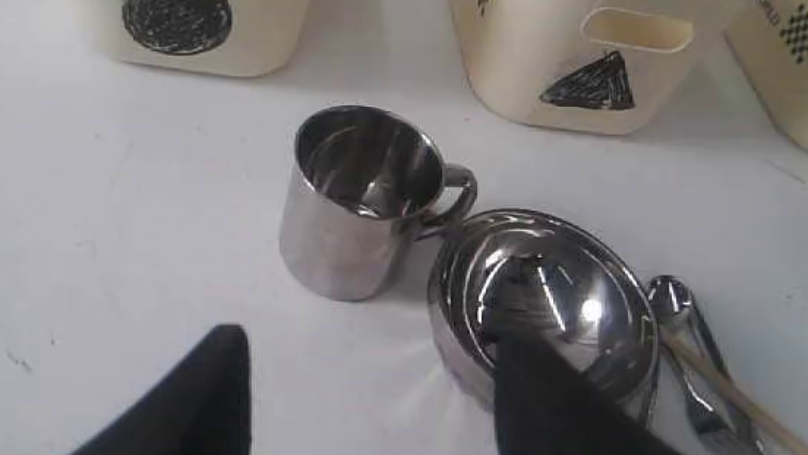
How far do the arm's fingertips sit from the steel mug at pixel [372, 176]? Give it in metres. Straight-line range from the fingertips to the steel mug at pixel [372, 176]: 0.298 metres.
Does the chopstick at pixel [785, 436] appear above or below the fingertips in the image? The chopstick at pixel [785, 436] appears below the fingertips in the image.
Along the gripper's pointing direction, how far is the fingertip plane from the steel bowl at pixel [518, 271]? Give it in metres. Projected onto the approach axis, the distance from the fingertips to the steel bowl at pixel [518, 271] comes to 0.259 metres.
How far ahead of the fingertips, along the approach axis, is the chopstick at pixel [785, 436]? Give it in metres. In the pointing direction, the distance still to close between the jaws and the chopstick at pixel [785, 436] is 0.232 metres.
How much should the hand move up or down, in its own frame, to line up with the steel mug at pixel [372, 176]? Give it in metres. For the arm to point straight at the steel mug at pixel [372, 176], its up/down shift in the gripper's own frame is 0.070 metres down.
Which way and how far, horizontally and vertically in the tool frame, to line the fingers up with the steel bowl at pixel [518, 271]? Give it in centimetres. The alignment correction needed for the steel bowl at pixel [518, 271] in the end effector's frame is 8.4 centimetres right and 11.5 centimetres down.
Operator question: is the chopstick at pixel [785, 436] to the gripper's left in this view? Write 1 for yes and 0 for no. 0
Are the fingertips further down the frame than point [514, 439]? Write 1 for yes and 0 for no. 0.
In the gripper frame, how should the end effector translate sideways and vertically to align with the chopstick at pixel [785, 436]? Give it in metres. The sideways and vertical offset from the gripper's axis to the chopstick at pixel [785, 436] is 0.234 metres right and 0.204 metres down.
